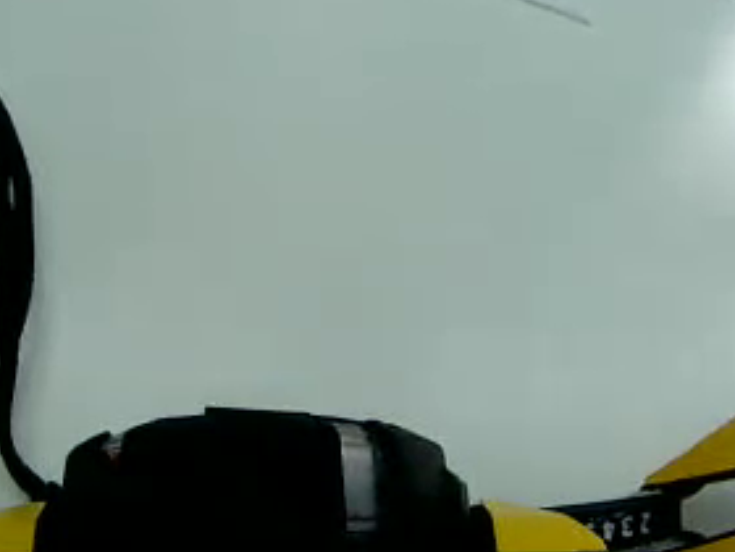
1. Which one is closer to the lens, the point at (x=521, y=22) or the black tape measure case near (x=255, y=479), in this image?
The black tape measure case near (x=255, y=479).
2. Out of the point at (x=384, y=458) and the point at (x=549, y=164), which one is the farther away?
The point at (x=549, y=164).
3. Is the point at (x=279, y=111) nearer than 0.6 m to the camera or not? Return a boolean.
True
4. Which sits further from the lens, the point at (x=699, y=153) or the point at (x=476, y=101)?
The point at (x=699, y=153).
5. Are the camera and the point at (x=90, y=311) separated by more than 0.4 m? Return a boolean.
False
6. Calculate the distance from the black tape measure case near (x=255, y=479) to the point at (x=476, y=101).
0.254 m.
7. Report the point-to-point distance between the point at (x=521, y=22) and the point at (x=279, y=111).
0.220 m.
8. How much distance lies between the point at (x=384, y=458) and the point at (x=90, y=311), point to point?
0.123 m.
